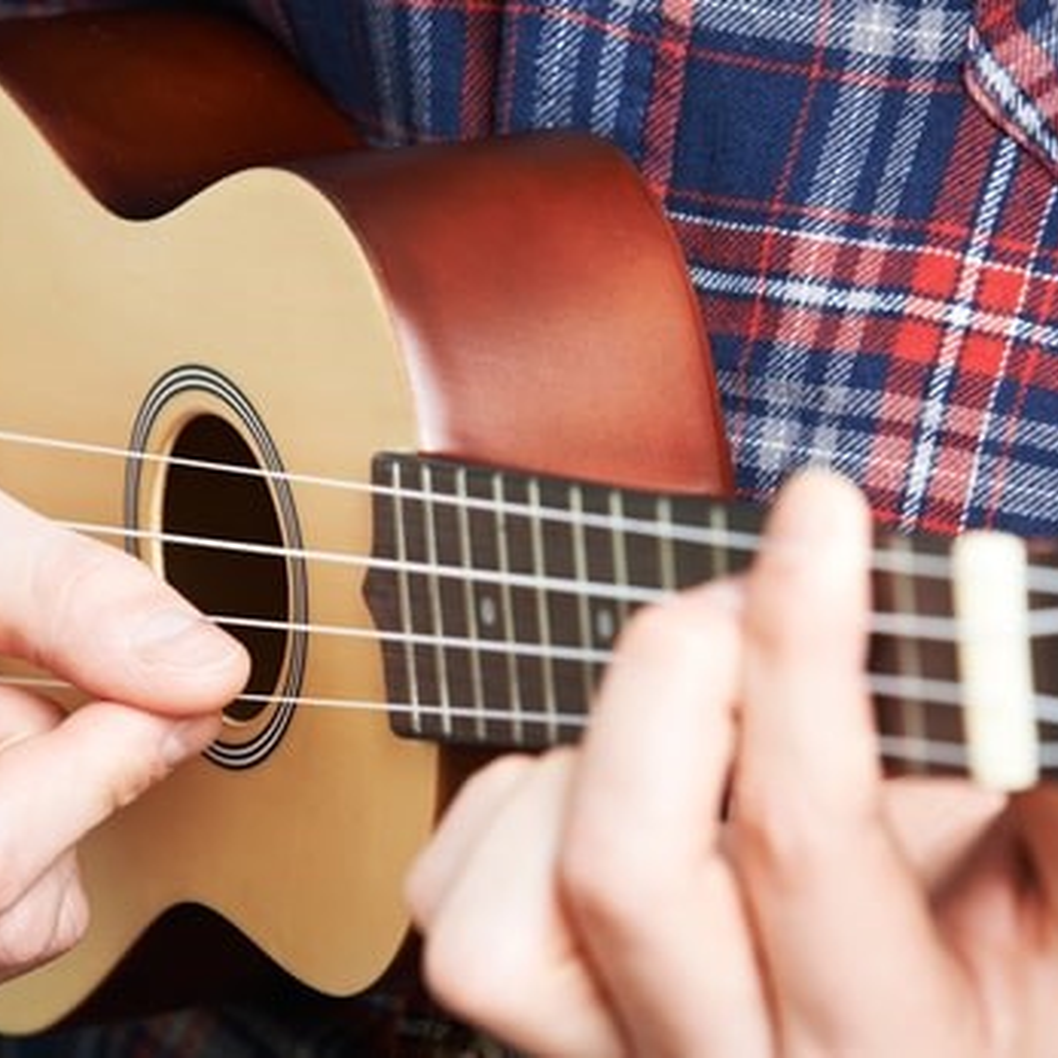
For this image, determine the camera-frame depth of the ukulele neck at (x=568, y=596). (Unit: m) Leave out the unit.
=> 0.613
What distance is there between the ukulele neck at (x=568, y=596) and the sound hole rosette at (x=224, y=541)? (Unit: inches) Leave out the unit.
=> 4.4
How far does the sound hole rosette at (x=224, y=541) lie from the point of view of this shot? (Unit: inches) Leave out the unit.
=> 27.9
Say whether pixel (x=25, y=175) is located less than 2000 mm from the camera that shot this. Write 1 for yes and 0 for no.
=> 1
